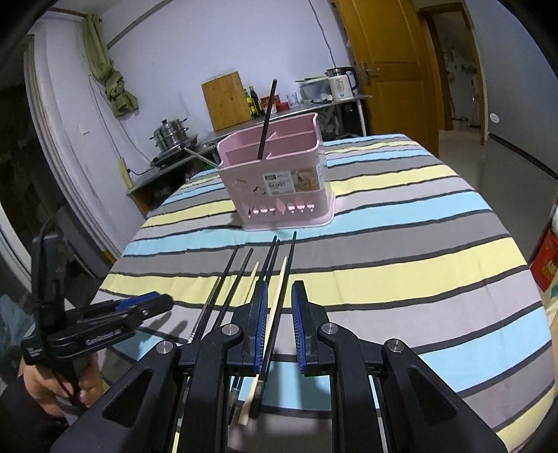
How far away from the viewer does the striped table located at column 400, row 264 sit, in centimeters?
20 centimeters
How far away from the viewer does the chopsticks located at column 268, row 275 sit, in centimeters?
26 centimeters
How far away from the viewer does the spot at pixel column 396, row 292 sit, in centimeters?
18 centimeters
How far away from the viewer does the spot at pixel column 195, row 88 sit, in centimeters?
134 centimeters
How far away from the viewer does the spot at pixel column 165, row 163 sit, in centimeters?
127 centimeters
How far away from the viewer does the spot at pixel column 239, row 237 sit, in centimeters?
33 centimeters
